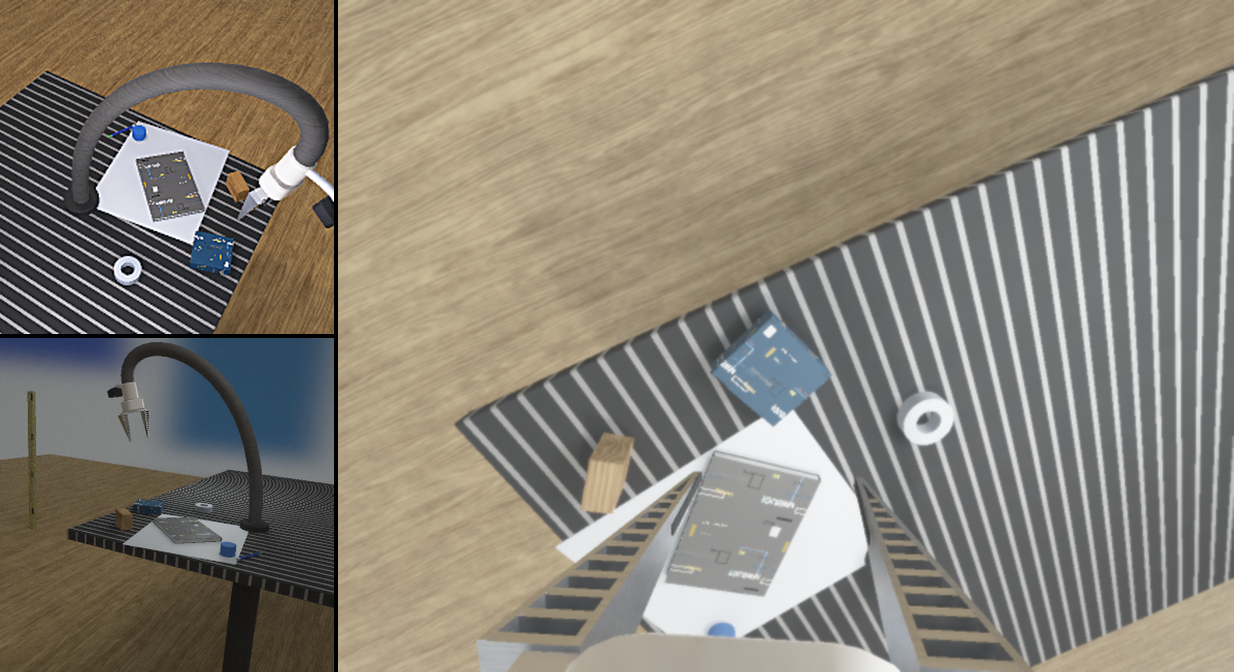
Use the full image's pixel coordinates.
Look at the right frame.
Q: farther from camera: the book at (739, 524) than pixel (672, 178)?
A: no
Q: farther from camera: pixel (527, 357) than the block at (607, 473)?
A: yes
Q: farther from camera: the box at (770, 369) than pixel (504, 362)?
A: no
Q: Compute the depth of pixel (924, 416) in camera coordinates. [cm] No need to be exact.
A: 46cm
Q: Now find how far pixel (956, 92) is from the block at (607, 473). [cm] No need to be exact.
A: 114cm
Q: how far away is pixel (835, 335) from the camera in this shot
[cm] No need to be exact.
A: 40cm
